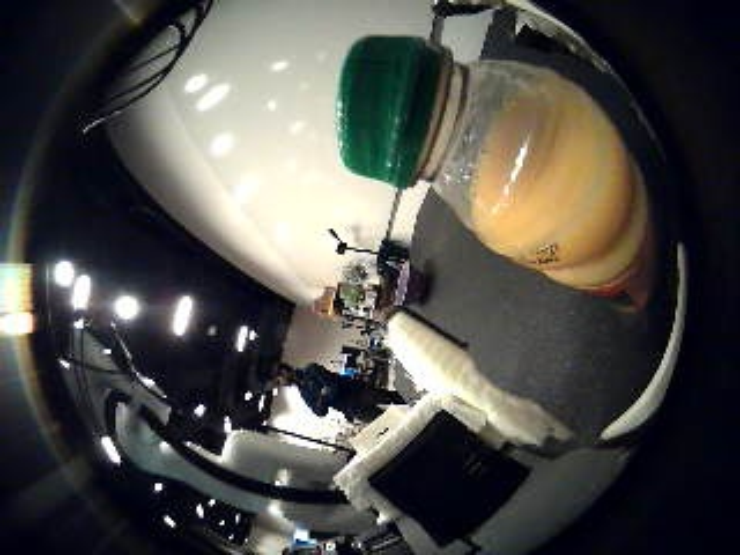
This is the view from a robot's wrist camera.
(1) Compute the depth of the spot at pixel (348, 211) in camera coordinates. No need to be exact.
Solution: From where the picture was taken, the spot at pixel (348, 211) is about 45 in away.
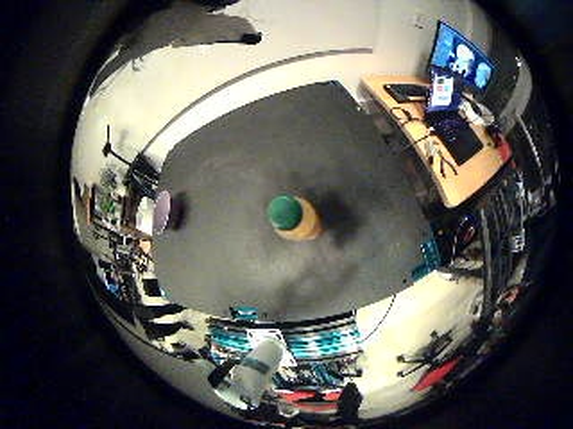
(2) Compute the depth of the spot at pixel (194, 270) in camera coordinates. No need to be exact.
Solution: From where the picture was taken, the spot at pixel (194, 270) is about 13 in away.
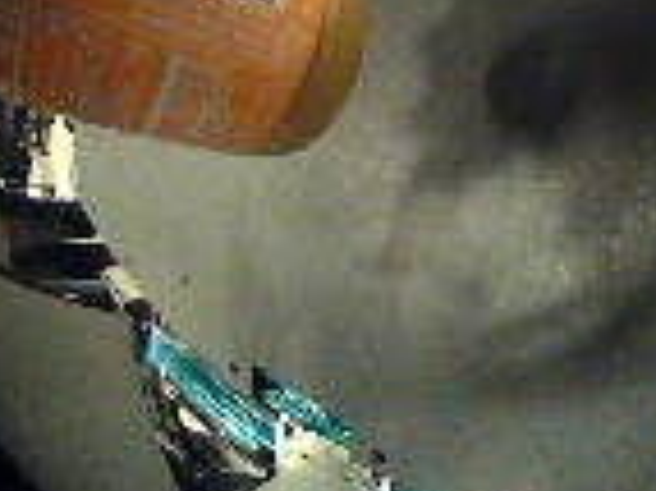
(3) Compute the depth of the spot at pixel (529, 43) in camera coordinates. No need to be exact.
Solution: From where the picture was taken, the spot at pixel (529, 43) is about 6 in away.
